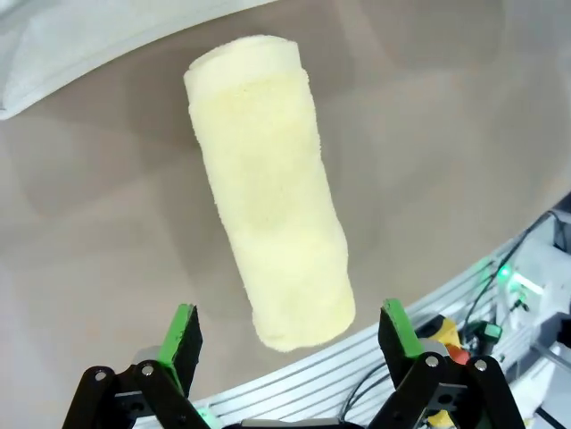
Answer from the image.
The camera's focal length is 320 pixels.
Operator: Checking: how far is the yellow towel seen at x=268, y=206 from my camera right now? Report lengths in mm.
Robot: 191mm
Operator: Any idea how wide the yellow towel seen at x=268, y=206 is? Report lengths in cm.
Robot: 7.1cm
